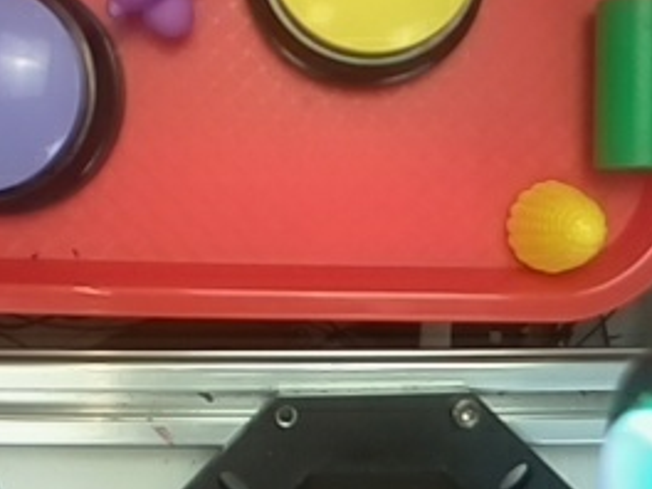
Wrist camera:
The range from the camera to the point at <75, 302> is 28.2 centimeters.
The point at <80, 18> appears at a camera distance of 27.4 centimeters.
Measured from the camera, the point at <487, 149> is 30.1 centimeters away.
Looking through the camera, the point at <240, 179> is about 29.6 centimeters away.
